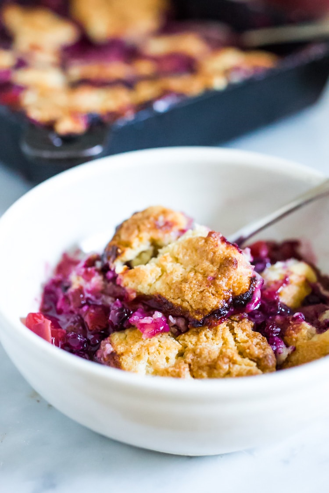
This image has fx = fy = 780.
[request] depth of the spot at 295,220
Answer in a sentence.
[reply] Its depth is about 46.0 centimetres.
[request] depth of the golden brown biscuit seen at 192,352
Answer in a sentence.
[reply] Its depth is about 36.6 centimetres.
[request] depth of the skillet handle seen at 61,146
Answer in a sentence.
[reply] Its depth is about 49.8 centimetres.
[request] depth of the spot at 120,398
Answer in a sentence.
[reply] Its depth is about 32.5 centimetres.
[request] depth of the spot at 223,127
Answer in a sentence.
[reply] Its depth is about 59.3 centimetres.
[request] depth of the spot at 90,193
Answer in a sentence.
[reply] Its depth is about 45.1 centimetres.
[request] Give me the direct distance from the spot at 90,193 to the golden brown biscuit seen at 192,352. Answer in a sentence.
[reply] They're about 13.0 centimetres apart.
